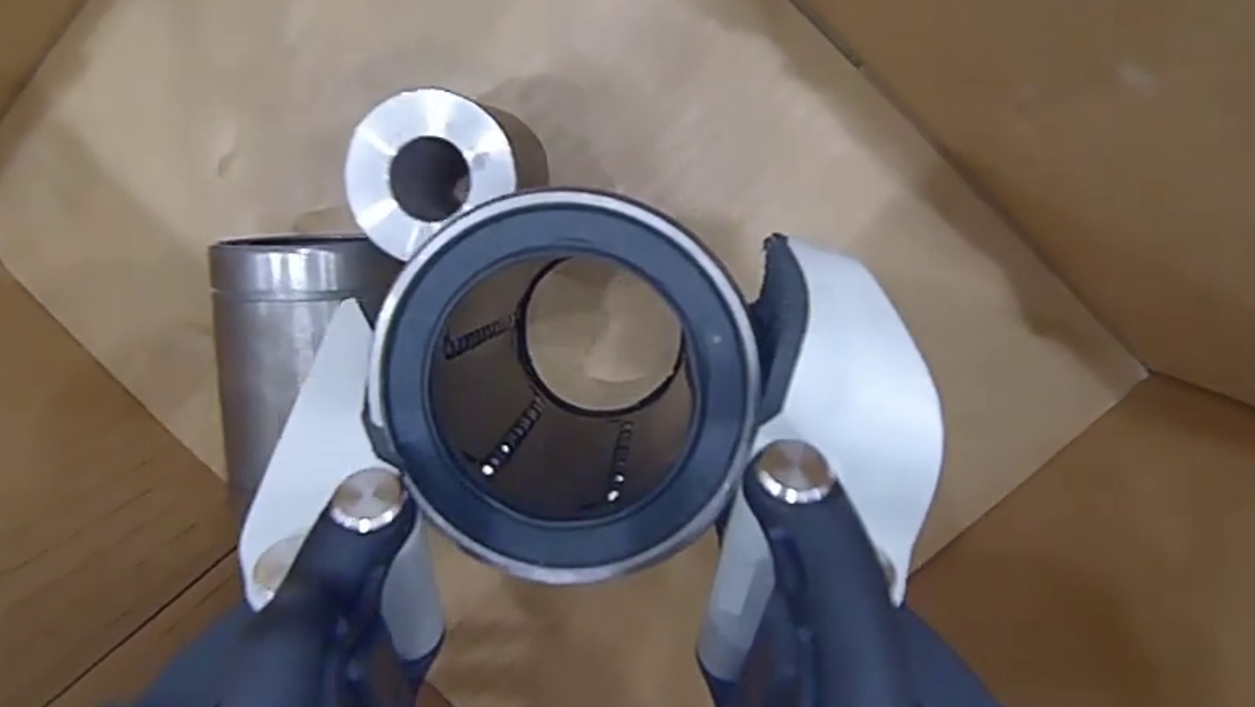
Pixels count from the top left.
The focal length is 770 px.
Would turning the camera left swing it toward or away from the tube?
toward
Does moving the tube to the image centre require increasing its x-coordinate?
yes
